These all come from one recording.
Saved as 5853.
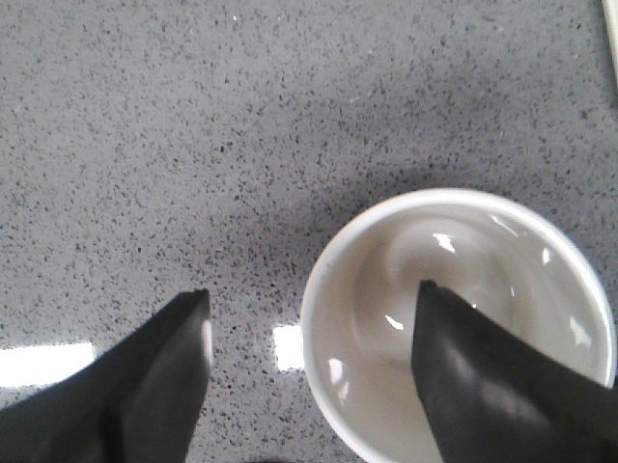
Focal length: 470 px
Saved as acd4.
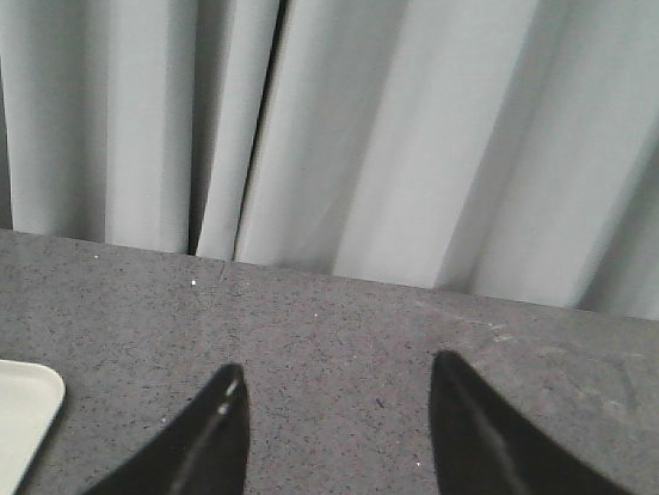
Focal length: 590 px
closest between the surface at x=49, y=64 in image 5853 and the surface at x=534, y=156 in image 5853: surface at x=534, y=156 in image 5853
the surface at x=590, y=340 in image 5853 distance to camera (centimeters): 16.0
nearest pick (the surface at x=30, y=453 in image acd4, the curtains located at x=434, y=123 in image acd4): surface at x=30, y=453 in image acd4
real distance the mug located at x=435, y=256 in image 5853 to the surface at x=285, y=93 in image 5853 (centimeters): 11.6
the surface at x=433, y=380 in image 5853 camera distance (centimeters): 10.5
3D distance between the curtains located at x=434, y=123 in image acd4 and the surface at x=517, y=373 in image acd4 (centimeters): 26.3
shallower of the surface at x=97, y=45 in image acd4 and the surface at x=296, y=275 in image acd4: surface at x=97, y=45 in image acd4
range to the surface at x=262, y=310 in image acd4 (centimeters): 59.8
